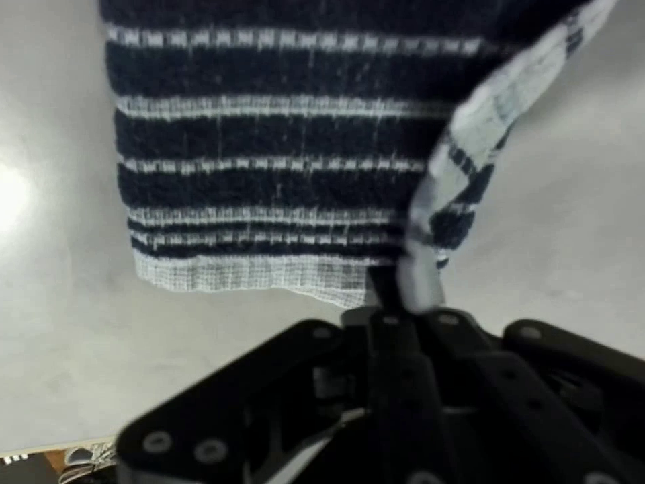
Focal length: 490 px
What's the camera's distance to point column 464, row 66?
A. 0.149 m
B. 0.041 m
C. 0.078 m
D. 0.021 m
A
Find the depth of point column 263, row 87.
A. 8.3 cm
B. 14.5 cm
B
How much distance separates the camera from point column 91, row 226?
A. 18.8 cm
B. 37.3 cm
A
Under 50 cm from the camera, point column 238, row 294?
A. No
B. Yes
B
